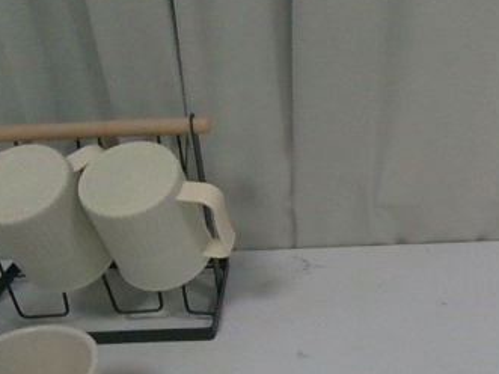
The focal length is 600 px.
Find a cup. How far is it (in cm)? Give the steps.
Pixel: (137, 198)
Endpoints: (121, 145), (195, 275)
Span in the image = sqrt((195 - 121)^2 + (275 - 145)^2) = 150 px
Real span: about 11.7 cm
Depth = focal length * real span / span in the image = 600 * 11.7 / 150 = 46.8 cm
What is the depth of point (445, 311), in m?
0.554
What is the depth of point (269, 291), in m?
0.587
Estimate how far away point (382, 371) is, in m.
0.488
